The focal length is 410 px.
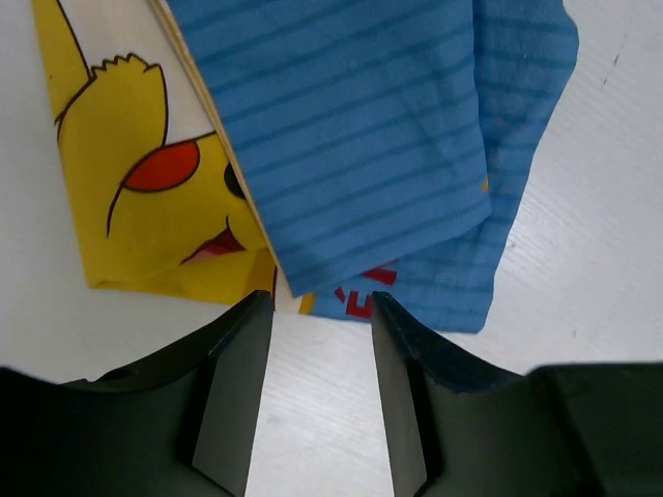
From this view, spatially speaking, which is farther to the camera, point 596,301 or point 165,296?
point 596,301

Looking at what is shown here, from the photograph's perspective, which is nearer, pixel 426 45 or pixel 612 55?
pixel 426 45

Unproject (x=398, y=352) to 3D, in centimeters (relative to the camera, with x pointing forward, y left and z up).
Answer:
(8.9, -1.4, -2.2)

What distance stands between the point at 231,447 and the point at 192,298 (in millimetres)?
96

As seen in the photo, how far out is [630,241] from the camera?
19.8 centimetres

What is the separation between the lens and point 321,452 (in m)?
0.206

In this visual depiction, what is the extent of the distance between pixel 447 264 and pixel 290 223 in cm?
7.3

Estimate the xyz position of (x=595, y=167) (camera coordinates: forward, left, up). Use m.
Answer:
(0.186, -0.121, 0.041)

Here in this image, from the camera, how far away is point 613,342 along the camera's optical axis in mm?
211

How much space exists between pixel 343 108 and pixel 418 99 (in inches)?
1.13

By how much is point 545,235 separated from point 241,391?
15.8 cm

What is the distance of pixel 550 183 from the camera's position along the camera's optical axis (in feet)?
0.610

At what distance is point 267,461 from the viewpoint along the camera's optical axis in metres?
0.204

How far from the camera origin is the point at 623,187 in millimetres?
191

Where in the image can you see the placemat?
[342, 135]

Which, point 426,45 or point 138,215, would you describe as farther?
point 138,215

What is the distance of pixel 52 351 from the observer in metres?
0.178

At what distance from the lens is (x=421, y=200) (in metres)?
0.165
